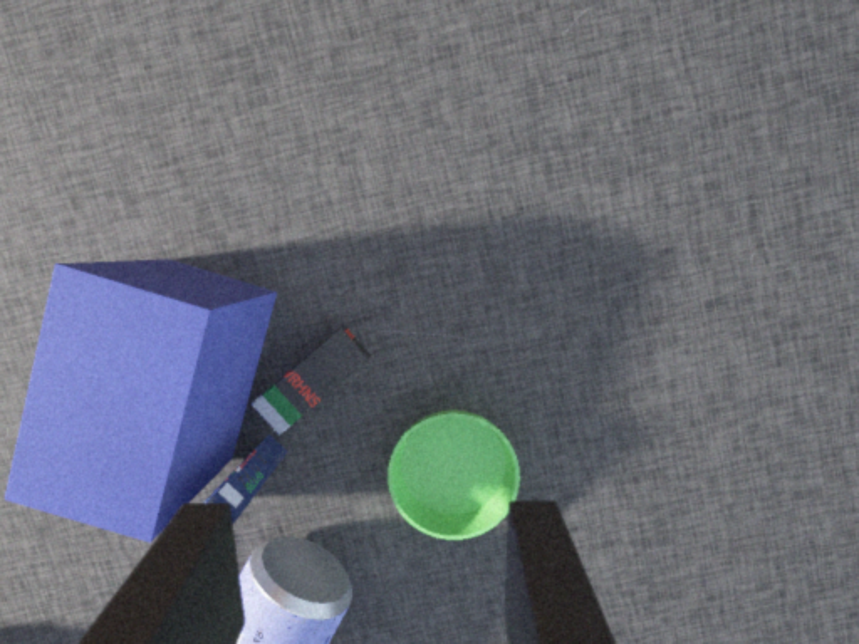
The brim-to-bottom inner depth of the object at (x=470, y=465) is 1.6 centimetres.
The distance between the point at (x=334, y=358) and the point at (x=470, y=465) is 8.9 centimetres.
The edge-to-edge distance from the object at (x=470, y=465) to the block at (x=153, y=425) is 7.8 centimetres.
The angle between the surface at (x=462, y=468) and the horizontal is 0°.
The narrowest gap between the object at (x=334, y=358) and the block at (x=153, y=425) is 0.4 centimetres.
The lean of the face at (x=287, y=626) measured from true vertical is 83°.
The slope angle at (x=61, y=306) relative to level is 0°.
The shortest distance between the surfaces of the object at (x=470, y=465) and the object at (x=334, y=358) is 3.9 centimetres.
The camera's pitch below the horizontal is 82°.
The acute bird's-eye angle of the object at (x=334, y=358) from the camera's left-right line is 41°.
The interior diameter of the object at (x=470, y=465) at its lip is 6.1 centimetres.
